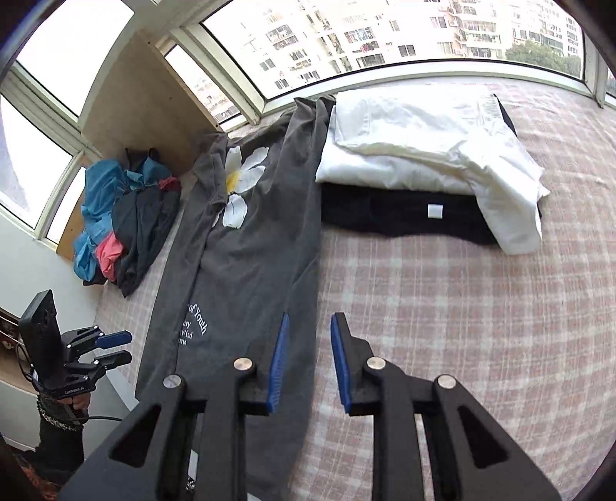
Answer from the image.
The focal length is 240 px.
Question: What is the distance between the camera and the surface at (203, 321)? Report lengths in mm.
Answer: 311 mm.

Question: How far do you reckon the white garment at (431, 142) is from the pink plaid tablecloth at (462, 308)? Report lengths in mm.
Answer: 170 mm.

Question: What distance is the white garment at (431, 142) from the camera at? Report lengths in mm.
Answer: 205 mm.

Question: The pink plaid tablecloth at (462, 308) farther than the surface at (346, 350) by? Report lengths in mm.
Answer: 90 mm.

